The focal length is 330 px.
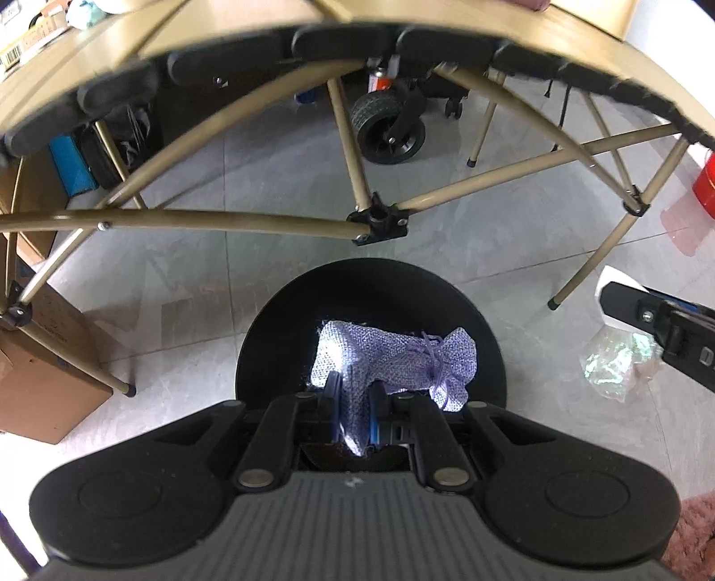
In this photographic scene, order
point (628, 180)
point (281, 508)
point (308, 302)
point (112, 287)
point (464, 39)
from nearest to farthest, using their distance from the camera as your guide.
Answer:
point (281, 508) < point (464, 39) < point (308, 302) < point (628, 180) < point (112, 287)

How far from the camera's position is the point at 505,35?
0.247ft

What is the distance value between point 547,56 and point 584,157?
21.4 centimetres

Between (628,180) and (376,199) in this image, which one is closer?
(376,199)

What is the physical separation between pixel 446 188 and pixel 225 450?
0.258 meters

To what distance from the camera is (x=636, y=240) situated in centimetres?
73.5

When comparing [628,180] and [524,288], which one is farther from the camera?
[524,288]

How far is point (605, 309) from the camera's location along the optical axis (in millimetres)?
150

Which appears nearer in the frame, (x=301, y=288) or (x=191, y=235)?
(x=301, y=288)

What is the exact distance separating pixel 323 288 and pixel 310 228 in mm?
81

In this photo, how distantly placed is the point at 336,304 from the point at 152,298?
0.446m

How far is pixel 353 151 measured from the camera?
282 mm

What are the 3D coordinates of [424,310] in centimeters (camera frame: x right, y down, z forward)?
(7.0, 1.2, 33.8)

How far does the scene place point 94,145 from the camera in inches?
22.44

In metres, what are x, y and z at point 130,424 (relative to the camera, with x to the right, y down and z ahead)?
(-0.393, 0.219, 0.455)

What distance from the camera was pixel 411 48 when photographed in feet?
0.236

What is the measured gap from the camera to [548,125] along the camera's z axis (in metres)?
0.193

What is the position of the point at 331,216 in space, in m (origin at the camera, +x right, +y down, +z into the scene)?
(-0.051, -0.171, 0.683)

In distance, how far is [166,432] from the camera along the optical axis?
70mm

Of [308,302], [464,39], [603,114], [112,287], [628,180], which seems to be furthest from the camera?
[603,114]

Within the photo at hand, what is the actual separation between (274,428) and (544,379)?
0.602 meters

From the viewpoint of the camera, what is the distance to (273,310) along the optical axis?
279 mm

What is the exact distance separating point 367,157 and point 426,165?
15.7cm
